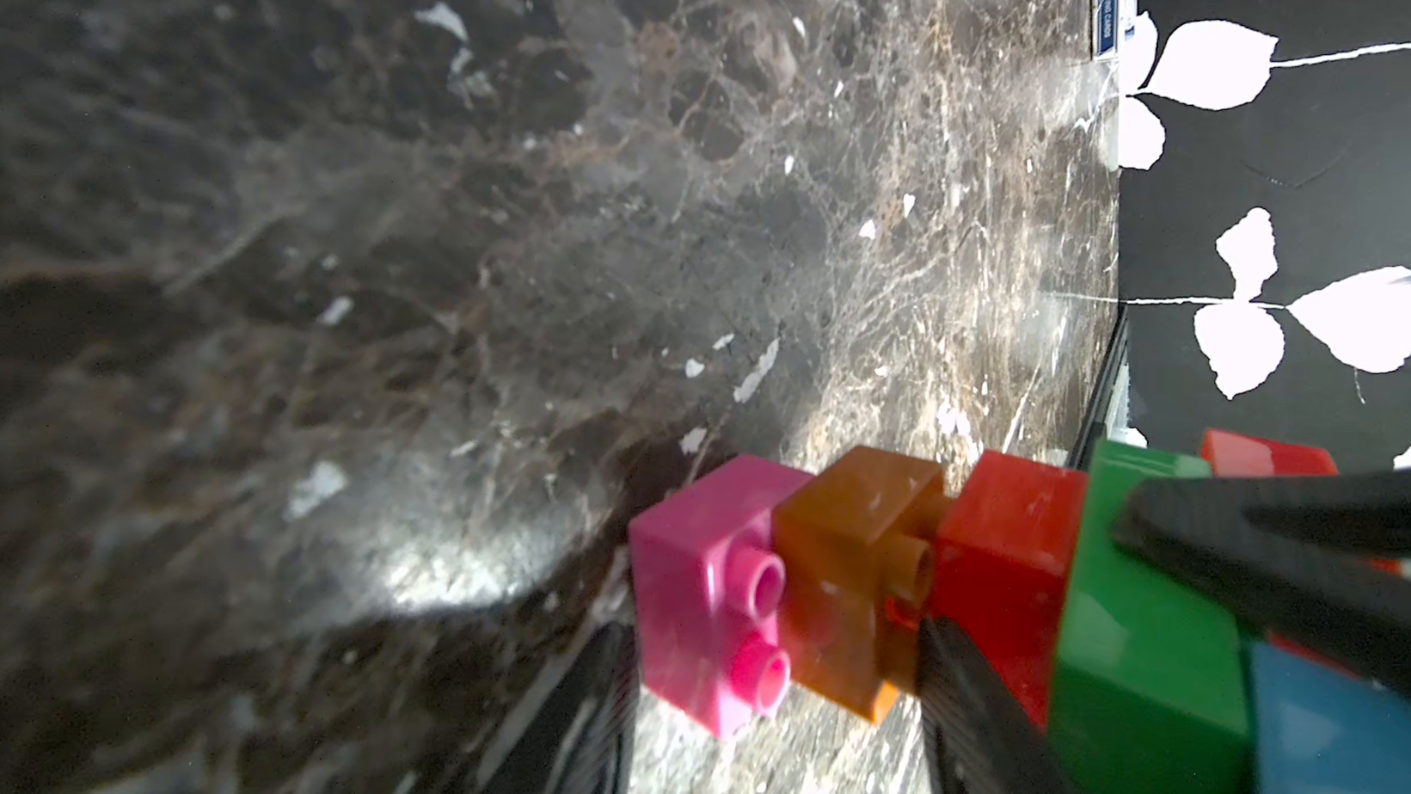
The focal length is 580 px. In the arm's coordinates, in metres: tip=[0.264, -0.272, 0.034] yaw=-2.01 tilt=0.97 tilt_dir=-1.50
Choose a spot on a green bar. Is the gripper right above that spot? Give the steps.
Green bar: at (1144, 638)
Spot straight below the gripper: (766, 643)
Gap right in the picture ≈ 0.010 m
Gap up in the picture ≈ 0.015 m
Picture right, in the arm's axes = (cos(yaw), sin(yaw)) = (cos(-2.01), sin(-2.01)) = (-0.425, -0.905)
Picture up, in the arm's axes = (-sin(yaw), cos(yaw)) = (0.905, -0.425)
Move = gap right · picture right + gap up · picture up = 0.010 · (-0.425, -0.905) + 0.015 · (0.905, -0.425) = (0.009, -0.015) m
Target = tip + move = (0.264, -0.272) + (0.009, -0.015) = (0.273, -0.287) m
Distance to move = √(0.009² + (-0.015)²) = 0.017 m
Lined up (within 0.02 m)? 0.017 < 0.02, so yes
